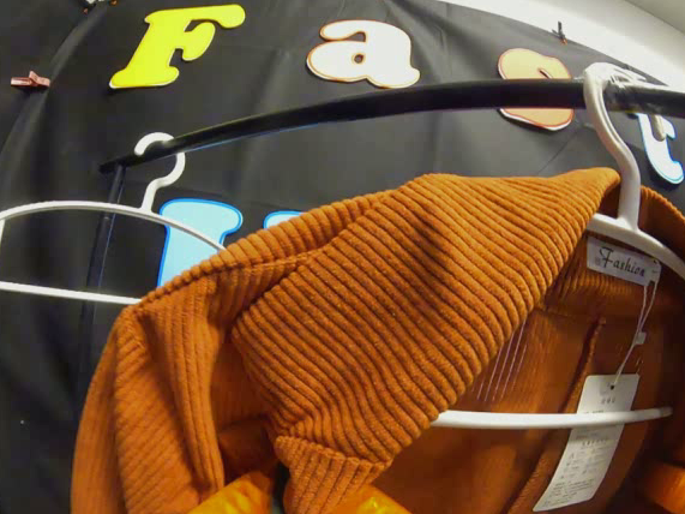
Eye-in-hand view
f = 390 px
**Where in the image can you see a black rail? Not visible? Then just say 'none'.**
(371,99)

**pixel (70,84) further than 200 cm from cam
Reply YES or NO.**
NO

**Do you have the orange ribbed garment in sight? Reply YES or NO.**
YES

